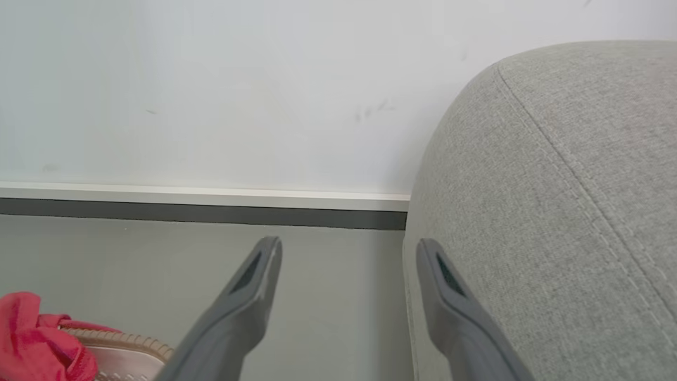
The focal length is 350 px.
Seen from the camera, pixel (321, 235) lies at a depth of 56.4 centimetres.
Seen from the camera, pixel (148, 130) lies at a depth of 49.2 centimetres.
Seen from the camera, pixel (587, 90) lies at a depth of 18.6 centimetres.
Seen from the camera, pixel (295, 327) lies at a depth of 43.1 centimetres.
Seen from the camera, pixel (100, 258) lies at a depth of 51.0 centimetres.
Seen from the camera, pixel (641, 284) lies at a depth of 10.4 centimetres.
